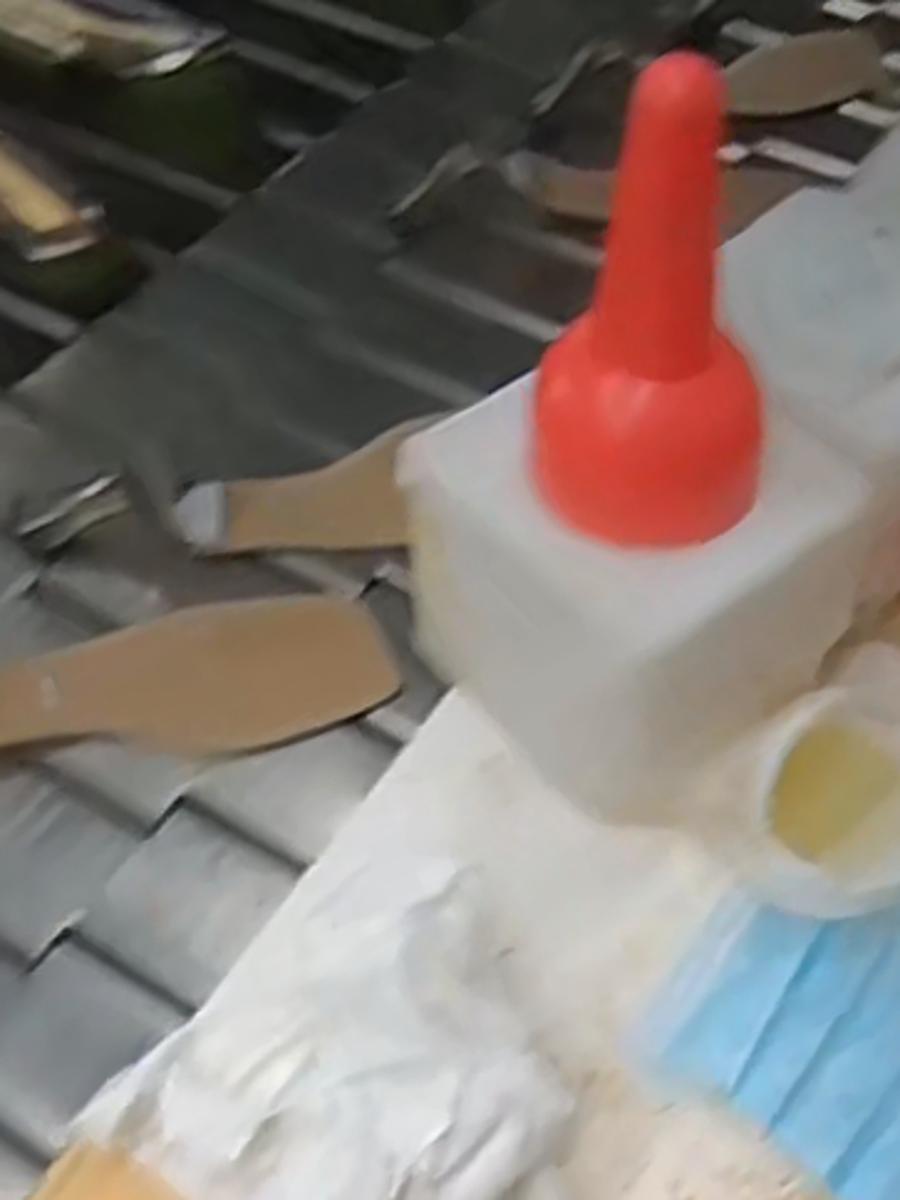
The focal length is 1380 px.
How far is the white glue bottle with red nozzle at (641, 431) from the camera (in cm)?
42.5
